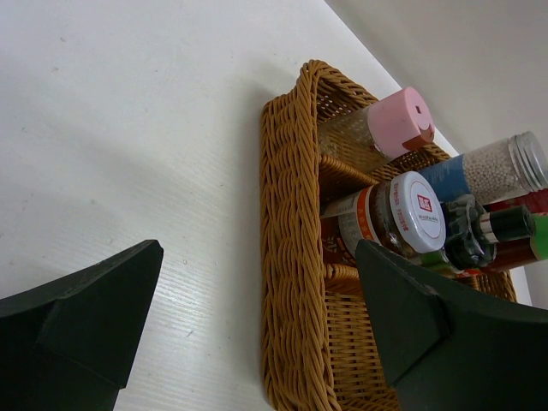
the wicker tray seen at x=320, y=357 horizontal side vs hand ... right
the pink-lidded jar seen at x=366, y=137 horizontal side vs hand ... right
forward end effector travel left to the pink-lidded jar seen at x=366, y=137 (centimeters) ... 13.1
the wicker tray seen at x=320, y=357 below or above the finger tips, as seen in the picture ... below
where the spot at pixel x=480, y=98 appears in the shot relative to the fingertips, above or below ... above
